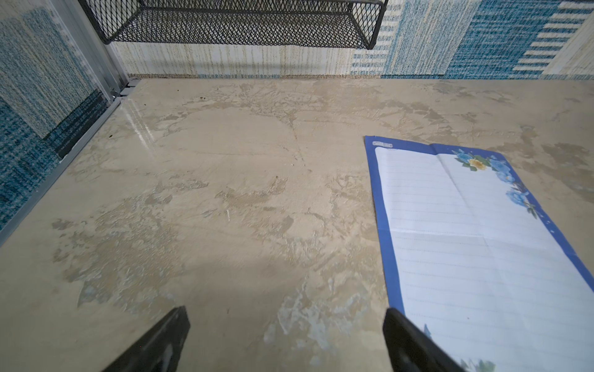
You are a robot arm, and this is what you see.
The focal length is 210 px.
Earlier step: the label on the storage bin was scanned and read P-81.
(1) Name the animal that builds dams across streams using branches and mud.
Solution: The beaver
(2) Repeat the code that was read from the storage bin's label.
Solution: P-81
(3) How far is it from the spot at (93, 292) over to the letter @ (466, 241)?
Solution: about 305 millimetres
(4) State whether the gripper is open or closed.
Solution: The gripper is open, with a wide gap between its two fingers.
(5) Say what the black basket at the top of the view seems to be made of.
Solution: It seems to be made of metal mesh.
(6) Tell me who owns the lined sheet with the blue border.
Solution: Can't tell from the photo.
